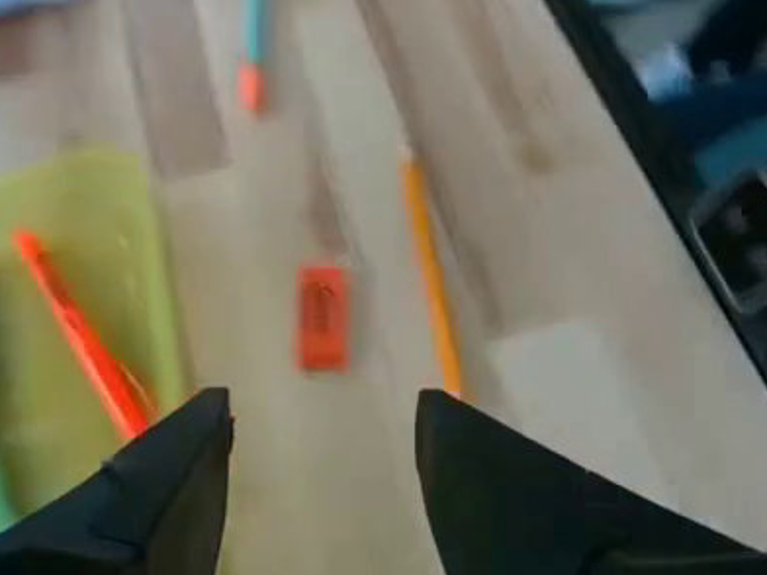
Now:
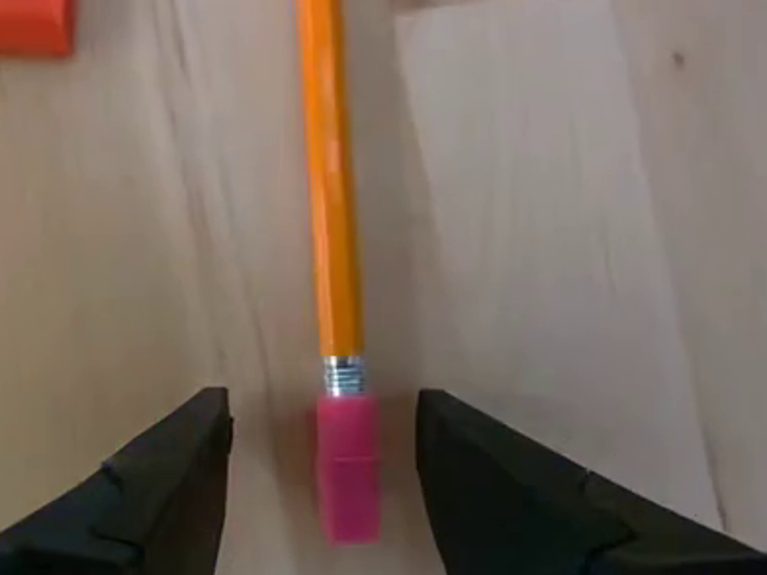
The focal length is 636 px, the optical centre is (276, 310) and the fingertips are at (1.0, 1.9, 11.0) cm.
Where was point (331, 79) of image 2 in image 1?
[458, 384]
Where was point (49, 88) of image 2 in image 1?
[338, 388]
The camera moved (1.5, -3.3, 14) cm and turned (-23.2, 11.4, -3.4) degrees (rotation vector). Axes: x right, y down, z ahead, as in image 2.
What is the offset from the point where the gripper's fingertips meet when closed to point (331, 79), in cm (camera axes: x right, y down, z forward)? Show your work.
In image 1: (458, 384)
Lens distortion: too large to triangulate
Depth by eye ~ 11.0 cm
Right of the camera = (x - centre x) * depth / focal length = (331 - 276) * 11.0 / 636 = 1.0 cm
Down from the camera = (y - centre y) * depth / focal length = (79 - 310) * 11.0 / 636 = -4.0 cm
From the fingertips = (right, down, depth) - fingertips = (1.0, -4.0, 11.0) - (1.0, 1.9, 11.0) = (0.0, -5.9, 0.0) cm
Would closing now pinch that exact spot? no
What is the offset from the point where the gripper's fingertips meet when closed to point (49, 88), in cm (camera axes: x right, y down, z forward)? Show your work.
In image 1: (338, 388)
Lens distortion: small
Without the rotation = (338, 388) rotated by (23.2, -11.4, 3.4) degrees = (212, 124)
Disparity in x = 212 - 49 = 163 px
Pixels from centre = 212 - 276 = -64 px
Depth = (focal length * move right - pixels from centre * move ahead) / disparity = (636 * 1.5 - (-64) * 14) / 163 = (954 - (-896)) / 163 = 1850 / 163 = 11.3 cm
Right of the camera = (x - centre x) * depth / focal length = (49 - 276) * 11.3 / 636 = -4.0 cm
Down from the camera = (y - centre y) * depth / focal length = (88 - 310) * 11.3 / 636 = -3.9 cm
From the fingertips = (right, down, depth) - fingertips = (-4.0, -3.9, 11.3) - (1.0, 1.9, 11.0) = (-5.0, -5.8, 0.3) cm
Would closing now pinch that exact spot? no
